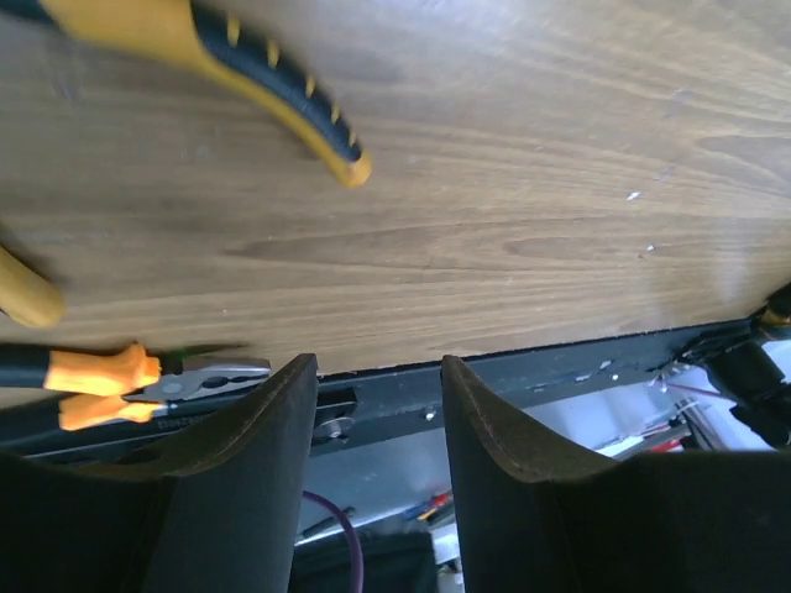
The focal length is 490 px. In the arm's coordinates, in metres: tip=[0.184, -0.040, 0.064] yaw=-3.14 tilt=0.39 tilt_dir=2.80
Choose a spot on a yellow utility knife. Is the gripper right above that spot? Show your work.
Yellow utility knife: pixel (186, 33)
Where the gripper would land: (328, 238)
Offset right in the picture ≈ -0.022 m
Offset up in the picture ≈ 0.087 m
Picture right, in the arm's axes = (cos(yaw), sin(yaw)) = (cos(-3.14), sin(-3.14)) = (-1.000, -0.002)
Picture up, in the arm's axes = (-sin(yaw), cos(yaw)) = (0.002, -1.000)
Move = offset right · picture right + offset up · picture up = -0.022 · (-1.000, -0.002) + 0.087 · (0.002, -1.000) = (0.022, -0.087) m
New position = tip + move = (0.184, -0.040) + (0.022, -0.087) = (0.206, -0.127) m
Length of the move = √(0.022² + (-0.087)²) = 0.090 m
Lined up (within 0.02 m)? 0.090 ≥ 0.02, so no
